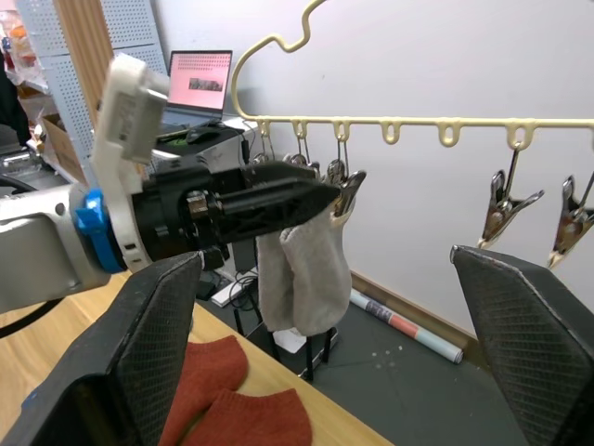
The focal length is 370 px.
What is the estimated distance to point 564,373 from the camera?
0.062 meters

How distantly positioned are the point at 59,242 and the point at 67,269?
0.051 ft

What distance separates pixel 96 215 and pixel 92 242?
0.017 meters

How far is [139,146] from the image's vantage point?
6.79 inches

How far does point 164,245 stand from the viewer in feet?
0.625

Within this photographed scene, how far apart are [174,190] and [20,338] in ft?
1.171

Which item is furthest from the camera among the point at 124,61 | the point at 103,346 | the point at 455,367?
the point at 455,367

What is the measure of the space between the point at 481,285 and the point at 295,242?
6.79 inches

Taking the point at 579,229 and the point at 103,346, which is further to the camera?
the point at 579,229

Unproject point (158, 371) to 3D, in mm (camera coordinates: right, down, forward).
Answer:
(-28, 30, 72)

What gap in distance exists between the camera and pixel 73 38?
0.404 meters

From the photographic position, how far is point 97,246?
0.190 m

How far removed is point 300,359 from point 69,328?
760 mm

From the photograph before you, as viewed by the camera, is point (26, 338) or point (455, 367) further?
point (455, 367)

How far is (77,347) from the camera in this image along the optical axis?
6.1cm

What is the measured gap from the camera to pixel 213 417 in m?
0.323

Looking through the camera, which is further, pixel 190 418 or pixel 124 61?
pixel 190 418

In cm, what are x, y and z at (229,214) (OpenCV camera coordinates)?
(-3.5, -0.3, 19.1)

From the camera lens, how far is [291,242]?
10.13 inches

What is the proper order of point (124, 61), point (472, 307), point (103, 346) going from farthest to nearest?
point (124, 61) → point (472, 307) → point (103, 346)

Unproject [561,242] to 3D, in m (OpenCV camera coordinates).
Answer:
(0.151, 0.012, 0.202)

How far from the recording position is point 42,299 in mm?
186

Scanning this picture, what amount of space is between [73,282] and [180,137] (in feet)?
3.266
